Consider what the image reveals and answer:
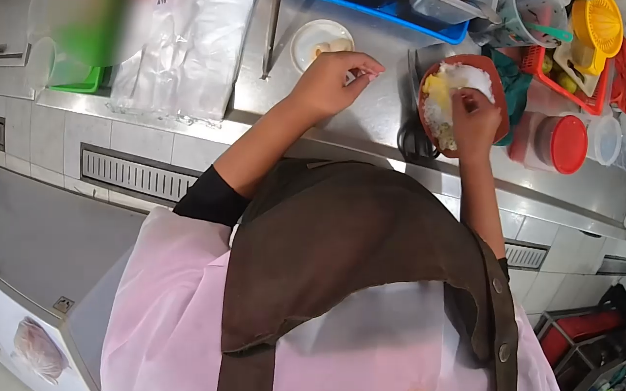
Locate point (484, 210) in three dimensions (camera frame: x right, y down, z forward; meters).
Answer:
(0.230, 0.022, 0.357)

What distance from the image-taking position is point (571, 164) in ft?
1.288

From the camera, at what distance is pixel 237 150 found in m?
0.340

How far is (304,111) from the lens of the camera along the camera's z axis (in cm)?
32.8

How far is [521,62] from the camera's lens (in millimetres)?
452

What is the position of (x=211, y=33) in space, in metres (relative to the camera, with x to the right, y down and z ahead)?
(-0.182, -0.271, 0.436)

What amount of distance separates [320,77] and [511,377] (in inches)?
13.67

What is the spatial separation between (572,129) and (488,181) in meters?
0.245

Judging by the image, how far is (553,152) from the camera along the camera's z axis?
0.387 metres

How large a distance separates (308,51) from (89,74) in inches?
17.19

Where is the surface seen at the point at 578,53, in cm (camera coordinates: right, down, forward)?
(50.4, -27.6, 35.5)

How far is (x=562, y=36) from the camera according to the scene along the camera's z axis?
28.9 centimetres

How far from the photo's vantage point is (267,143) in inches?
12.94

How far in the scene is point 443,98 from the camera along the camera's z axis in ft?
1.364

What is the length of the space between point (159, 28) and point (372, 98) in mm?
407

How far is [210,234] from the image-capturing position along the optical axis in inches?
11.36
